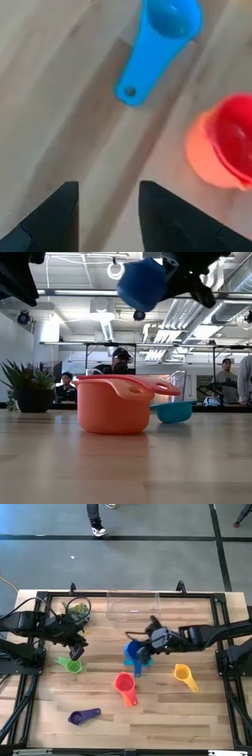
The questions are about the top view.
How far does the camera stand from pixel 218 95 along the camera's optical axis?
1.301 feet

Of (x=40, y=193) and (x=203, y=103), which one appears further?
(x=203, y=103)

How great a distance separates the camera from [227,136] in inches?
14.27

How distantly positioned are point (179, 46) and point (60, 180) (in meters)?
0.176

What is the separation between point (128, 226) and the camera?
1.046 feet

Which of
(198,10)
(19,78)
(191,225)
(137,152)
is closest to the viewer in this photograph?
(191,225)

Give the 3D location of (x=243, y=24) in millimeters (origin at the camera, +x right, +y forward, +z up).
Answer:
(138, 440, 121)

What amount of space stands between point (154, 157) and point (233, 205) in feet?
0.311

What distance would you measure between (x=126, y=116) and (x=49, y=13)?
0.429 feet

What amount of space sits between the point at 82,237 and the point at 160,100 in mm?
159

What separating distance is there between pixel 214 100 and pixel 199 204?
0.114 metres

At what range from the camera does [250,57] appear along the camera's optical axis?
429mm

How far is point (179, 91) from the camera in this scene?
0.380 m

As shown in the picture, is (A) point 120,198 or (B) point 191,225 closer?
(B) point 191,225

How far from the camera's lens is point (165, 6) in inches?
14.97

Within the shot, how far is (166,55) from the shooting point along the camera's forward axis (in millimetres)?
355

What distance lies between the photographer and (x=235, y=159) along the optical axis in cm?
35.2

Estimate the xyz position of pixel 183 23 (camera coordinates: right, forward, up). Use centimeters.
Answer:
(5.9, 38.4, 10.9)

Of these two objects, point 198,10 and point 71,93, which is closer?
point 71,93

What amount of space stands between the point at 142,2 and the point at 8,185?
0.223m

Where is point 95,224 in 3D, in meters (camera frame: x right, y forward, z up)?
(-0.028, 0.308, -0.088)

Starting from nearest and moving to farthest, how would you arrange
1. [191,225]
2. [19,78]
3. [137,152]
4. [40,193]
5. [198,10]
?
[191,225]
[40,193]
[19,78]
[137,152]
[198,10]

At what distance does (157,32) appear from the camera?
0.355m
